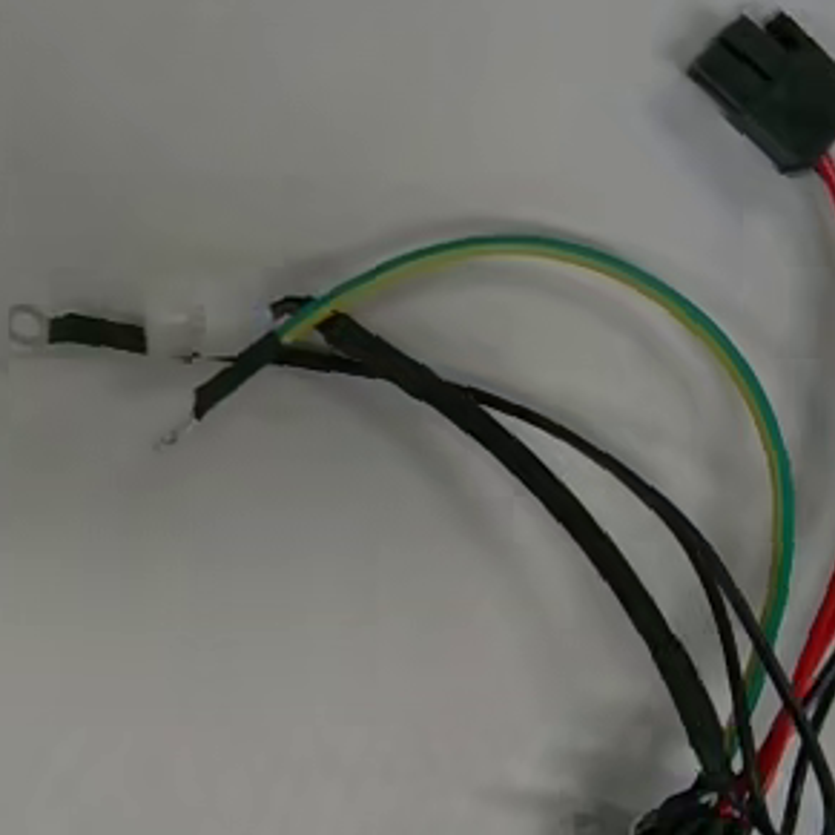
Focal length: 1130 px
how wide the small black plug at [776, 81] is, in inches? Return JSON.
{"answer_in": 1.0}
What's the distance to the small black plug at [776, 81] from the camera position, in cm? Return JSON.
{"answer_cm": 18.7}
